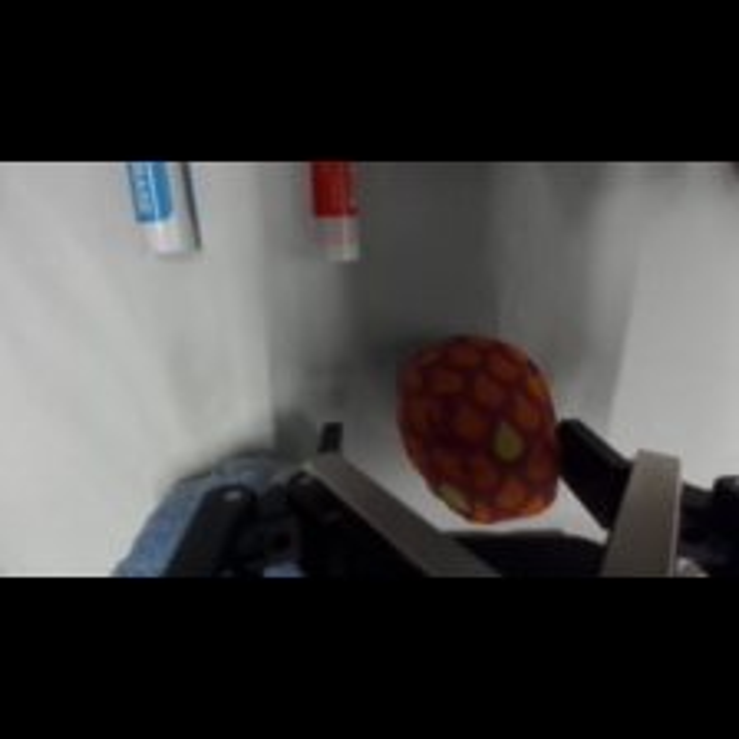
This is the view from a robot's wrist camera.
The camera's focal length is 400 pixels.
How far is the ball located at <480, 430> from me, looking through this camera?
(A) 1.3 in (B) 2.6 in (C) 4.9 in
C
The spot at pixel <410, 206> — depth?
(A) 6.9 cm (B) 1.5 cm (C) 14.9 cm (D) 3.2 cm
C
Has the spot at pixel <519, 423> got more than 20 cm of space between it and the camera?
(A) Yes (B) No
B
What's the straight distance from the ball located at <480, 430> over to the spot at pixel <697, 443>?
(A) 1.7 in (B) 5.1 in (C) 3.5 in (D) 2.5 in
B
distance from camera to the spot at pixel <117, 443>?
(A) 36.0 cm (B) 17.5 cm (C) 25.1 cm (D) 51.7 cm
B
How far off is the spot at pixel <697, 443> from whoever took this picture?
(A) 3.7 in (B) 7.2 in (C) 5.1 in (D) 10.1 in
B
